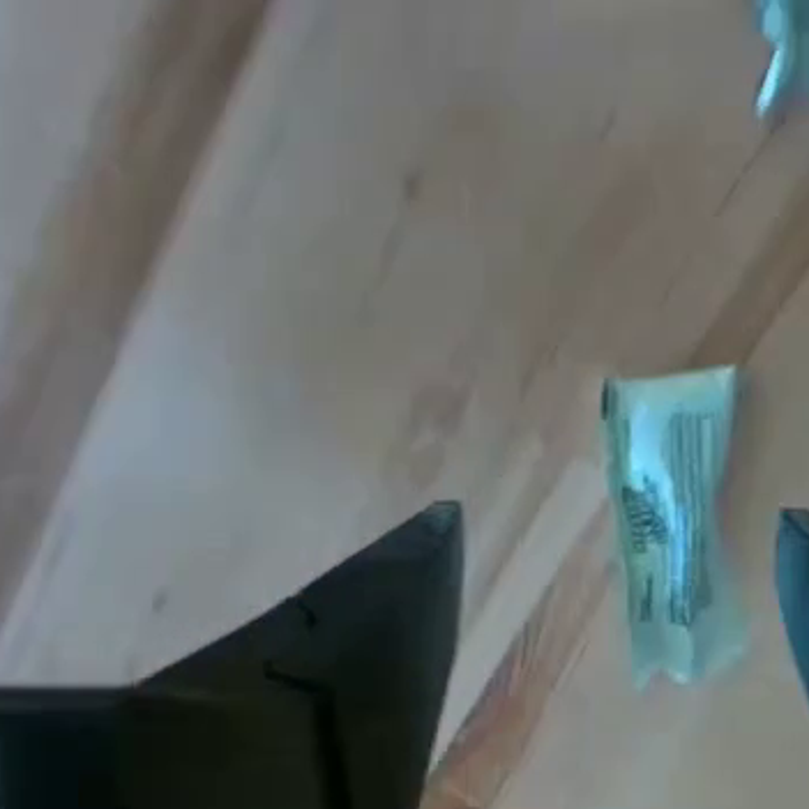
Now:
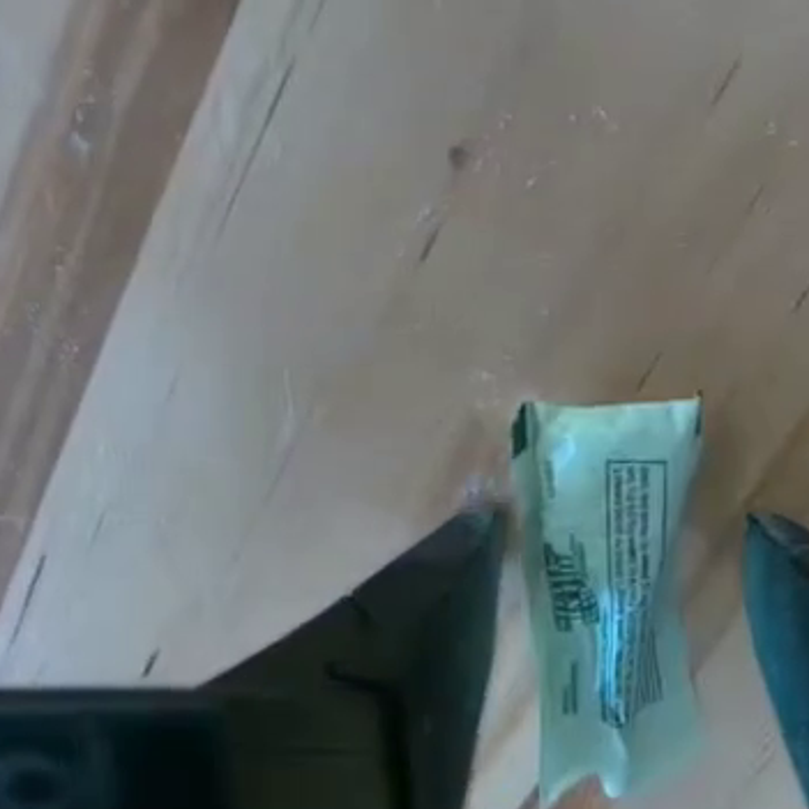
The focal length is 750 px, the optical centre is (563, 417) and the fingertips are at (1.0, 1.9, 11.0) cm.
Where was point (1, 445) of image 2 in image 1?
[34, 425]
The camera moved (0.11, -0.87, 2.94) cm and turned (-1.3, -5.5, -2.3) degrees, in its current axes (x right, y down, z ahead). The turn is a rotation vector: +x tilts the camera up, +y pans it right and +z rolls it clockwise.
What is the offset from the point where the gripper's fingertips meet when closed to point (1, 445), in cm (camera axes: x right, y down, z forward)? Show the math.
In image 1: (34, 425)
Lens distortion: small
With the camera's turn undone = (34, 425) rotated by (1.3, 5.5, 2.3) degrees = (136, 389)
Disparity in x = 136 − 1 = 135 px
Pixels from centre = 136 − 563 = -427 px
Depth = (focal length × move right − pixels from centre × move ahead) / disparity = (750 × 0.11 − (-427) × 2.94) / 135 = (82.5 − (-1255.38)) / 135 = 1337.88 / 135 = 9.9 cm
Right of the camera = (x − centre x) × depth / focal length = (1 − 563) × 9.9 / 750 = -7.4 cm
Down from the camera = (y − centre y) × depth / focal length = (445 − 417) × 9.9 / 750 = 0.4 cm
From the fingertips = (right, down, depth) − fingertips = (-7.4, 0.4, 9.9) − (1.0, 1.9, 11.0) = (-8.4, -1.5, -1.1) cm
Would the fingertips close on that exact spot? no
